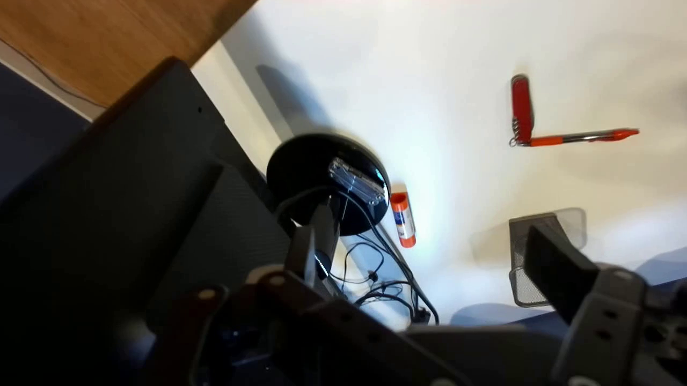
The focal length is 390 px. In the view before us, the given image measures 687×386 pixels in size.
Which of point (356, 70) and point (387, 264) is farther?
point (387, 264)

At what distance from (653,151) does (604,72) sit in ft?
0.474

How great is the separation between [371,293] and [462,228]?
0.777ft

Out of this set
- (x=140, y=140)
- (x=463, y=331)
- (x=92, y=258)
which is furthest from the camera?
(x=140, y=140)

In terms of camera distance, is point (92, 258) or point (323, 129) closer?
point (92, 258)

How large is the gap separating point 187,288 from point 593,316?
0.879 feet

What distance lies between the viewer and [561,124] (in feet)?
1.630

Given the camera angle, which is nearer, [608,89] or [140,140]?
[140,140]

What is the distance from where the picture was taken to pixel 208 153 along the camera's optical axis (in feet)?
1.176

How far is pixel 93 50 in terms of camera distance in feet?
4.553

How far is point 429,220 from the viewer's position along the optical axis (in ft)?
2.109

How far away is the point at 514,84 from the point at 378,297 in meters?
0.491

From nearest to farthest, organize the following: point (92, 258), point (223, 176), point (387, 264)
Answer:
point (92, 258), point (223, 176), point (387, 264)

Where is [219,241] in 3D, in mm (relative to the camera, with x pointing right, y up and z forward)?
(-108, -40, 337)

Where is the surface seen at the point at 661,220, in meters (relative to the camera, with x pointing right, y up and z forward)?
(0.465, -0.038, 0.580)

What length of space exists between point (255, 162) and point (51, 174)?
385mm

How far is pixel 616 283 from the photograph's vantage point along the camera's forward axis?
111 millimetres

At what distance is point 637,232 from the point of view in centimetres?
60.2

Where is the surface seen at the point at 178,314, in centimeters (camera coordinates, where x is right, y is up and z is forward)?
(-4.2, -3.0, 10.0)

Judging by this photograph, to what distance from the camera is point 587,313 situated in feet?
0.300

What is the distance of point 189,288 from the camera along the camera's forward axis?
292 millimetres

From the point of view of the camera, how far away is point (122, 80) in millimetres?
1449

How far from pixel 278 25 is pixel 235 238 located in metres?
0.261
